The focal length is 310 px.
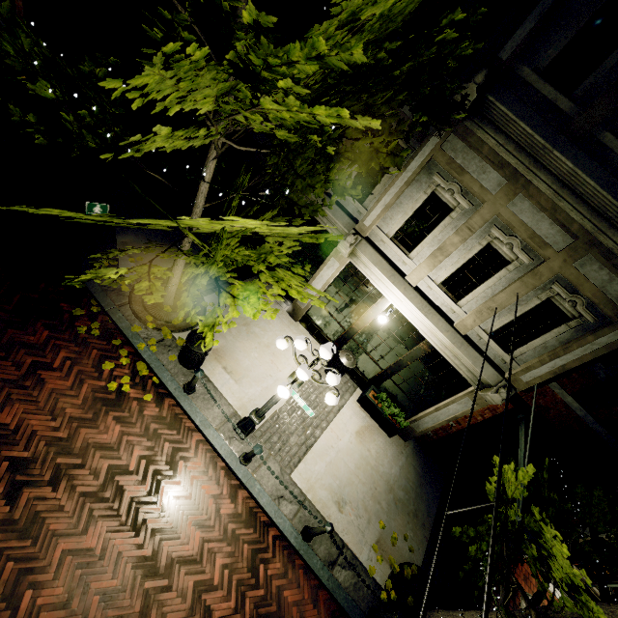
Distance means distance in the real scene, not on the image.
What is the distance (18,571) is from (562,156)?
1046cm

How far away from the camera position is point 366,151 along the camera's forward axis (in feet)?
10.8

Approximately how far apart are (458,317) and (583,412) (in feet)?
10.9

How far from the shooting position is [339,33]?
297cm

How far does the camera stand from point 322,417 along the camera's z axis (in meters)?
8.45

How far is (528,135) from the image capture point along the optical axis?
528 cm

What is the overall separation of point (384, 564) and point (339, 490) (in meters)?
1.76

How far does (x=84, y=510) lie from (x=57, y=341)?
3315mm

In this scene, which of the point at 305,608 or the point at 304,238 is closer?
the point at 304,238

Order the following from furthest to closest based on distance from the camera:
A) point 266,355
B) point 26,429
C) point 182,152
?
1. point 182,152
2. point 266,355
3. point 26,429

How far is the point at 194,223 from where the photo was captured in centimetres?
384

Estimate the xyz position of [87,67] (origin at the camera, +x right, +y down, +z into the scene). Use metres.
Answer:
(-2.83, -3.09, 3.95)

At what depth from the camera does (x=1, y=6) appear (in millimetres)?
3555

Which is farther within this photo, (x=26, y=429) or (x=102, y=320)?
(x=102, y=320)

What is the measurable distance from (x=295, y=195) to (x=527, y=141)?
4215 millimetres

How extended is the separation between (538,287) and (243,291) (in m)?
5.95

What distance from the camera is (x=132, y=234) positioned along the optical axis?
8.89m

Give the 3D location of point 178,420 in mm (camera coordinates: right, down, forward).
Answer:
(-2830, 2412, 6684)

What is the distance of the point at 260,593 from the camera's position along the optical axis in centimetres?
564

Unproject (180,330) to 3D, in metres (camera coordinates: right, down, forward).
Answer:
(-3.25, 0.55, 7.80)

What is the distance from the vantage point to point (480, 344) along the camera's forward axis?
7.36m

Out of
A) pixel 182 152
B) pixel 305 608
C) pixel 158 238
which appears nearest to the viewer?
pixel 305 608
